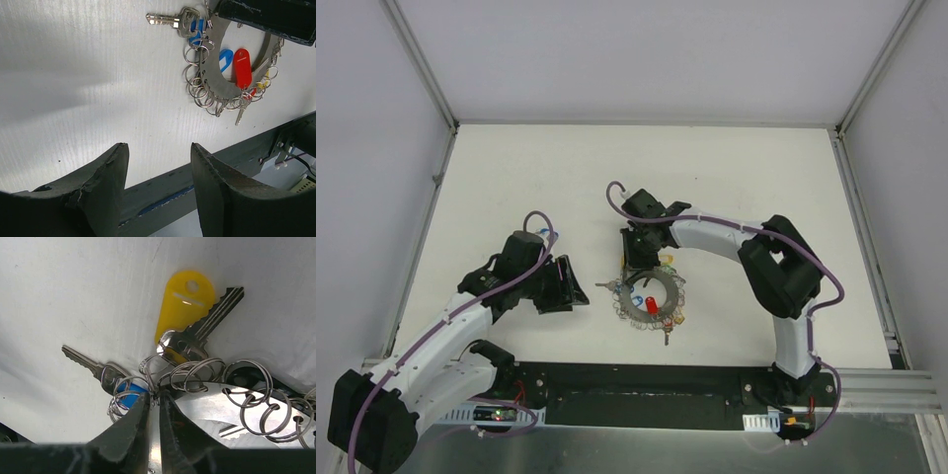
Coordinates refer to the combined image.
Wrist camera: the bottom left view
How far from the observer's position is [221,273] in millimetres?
103

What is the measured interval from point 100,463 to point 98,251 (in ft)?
0.343

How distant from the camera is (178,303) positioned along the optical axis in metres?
0.118

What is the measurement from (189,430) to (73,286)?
96mm

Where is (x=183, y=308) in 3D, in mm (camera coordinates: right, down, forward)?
(11, -20, 118)

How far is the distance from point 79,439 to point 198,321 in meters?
0.185

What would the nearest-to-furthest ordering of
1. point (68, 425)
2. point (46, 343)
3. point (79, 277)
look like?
point (79, 277), point (46, 343), point (68, 425)

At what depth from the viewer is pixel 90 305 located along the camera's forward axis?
14.2cm

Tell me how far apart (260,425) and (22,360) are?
0.178 metres

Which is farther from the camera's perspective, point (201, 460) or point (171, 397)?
point (171, 397)

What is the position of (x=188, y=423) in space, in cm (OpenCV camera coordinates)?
(1.1, 2.5, 9.6)

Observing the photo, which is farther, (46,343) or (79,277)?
(46,343)

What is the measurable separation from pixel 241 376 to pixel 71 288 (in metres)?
0.097

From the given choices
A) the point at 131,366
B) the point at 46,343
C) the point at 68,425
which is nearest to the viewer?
the point at 131,366

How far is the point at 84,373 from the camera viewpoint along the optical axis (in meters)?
0.181

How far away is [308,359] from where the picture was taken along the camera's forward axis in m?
0.108

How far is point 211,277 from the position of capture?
4.16 inches

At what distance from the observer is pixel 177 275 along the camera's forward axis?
0.111 m

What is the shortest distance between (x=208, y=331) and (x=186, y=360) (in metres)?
0.019

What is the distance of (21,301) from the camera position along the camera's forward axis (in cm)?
16.6

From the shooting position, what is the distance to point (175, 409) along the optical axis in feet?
0.366

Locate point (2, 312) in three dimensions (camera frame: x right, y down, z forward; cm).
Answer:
(-10.5, -2.9, 18.1)

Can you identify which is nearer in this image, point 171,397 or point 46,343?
point 171,397
